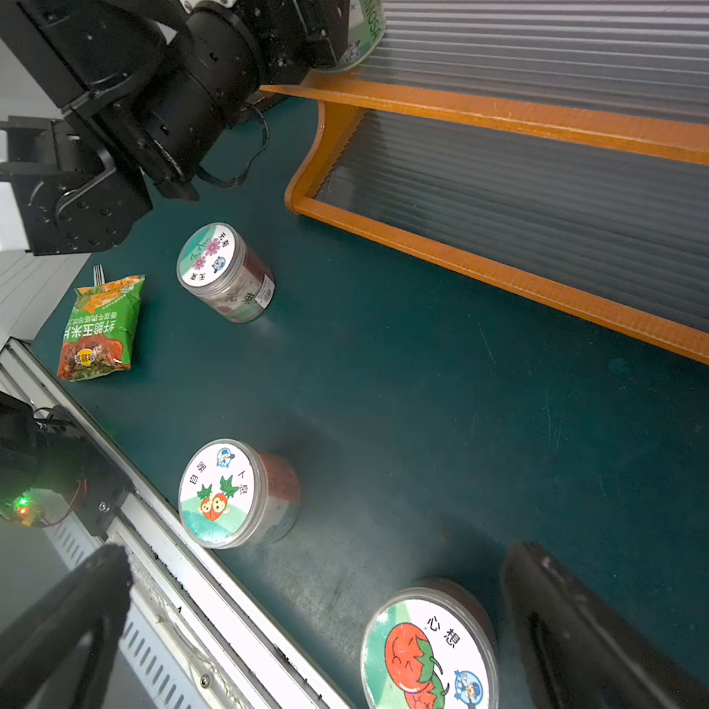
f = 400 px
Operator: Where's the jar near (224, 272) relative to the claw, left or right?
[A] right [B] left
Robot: B
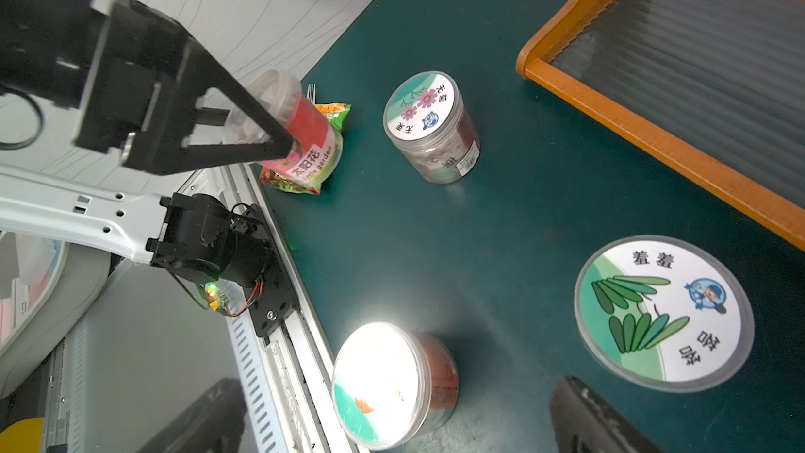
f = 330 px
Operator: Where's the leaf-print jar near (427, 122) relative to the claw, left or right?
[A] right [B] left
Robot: A
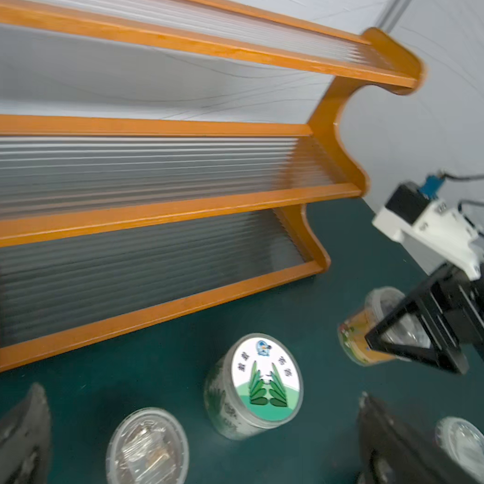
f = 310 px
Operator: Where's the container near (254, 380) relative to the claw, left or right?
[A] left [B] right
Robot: B
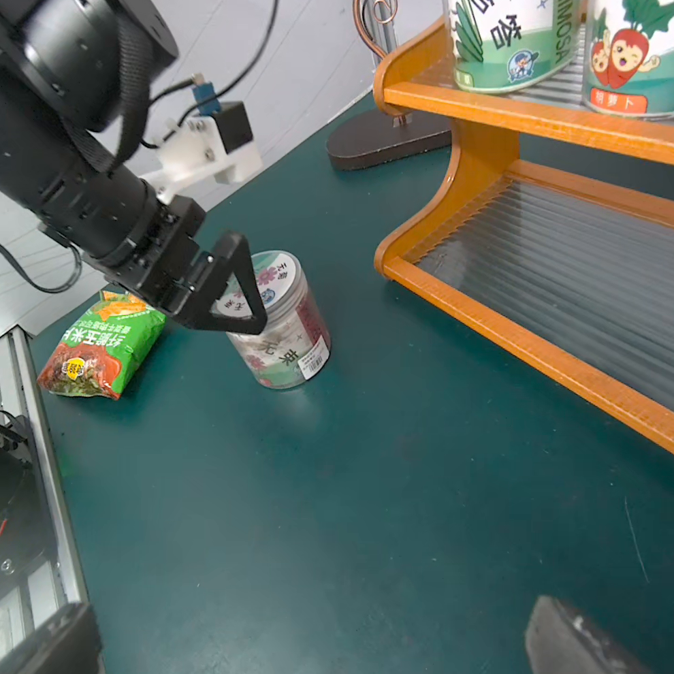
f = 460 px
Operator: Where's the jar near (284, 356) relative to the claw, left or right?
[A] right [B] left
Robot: B
